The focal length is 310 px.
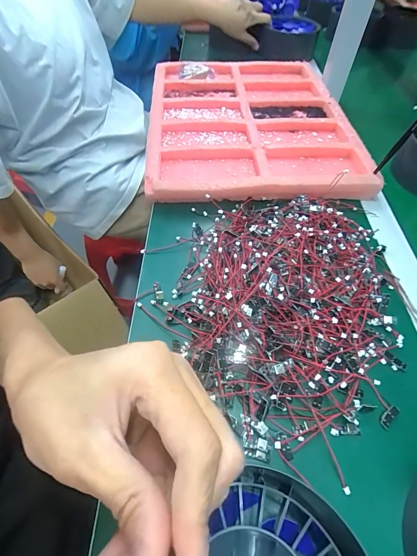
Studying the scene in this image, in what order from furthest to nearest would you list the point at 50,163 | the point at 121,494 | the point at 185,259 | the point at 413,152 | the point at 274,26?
the point at 274,26 > the point at 50,163 > the point at 413,152 > the point at 185,259 > the point at 121,494

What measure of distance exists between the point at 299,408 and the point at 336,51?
68.2 cm

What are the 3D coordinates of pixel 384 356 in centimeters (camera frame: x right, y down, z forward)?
(17.1, 7.6, 30.1)

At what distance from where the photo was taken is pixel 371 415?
269 mm

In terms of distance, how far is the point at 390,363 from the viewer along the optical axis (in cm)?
29.7

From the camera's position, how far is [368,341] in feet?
1.000

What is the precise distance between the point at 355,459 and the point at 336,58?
2.393 feet

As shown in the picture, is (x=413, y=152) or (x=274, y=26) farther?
(x=274, y=26)

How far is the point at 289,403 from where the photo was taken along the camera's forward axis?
0.898ft

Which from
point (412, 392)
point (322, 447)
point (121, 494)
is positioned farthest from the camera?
point (412, 392)

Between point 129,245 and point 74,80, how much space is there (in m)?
0.398

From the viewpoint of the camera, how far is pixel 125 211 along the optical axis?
703mm

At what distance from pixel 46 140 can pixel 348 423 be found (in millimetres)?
682

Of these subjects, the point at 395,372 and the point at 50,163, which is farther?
the point at 50,163

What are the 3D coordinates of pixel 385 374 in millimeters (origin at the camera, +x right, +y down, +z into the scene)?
(167, 91, 292)

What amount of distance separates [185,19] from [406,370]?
96.1cm

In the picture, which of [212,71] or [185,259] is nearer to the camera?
[185,259]

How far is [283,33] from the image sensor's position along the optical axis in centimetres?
71.0

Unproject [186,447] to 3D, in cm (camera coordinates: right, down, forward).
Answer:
(-0.8, 6.2, 11.5)

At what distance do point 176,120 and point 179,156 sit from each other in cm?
12.6

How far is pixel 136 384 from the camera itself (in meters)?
0.126

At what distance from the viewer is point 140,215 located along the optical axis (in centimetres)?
69.4

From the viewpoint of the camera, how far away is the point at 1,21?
1.472 feet
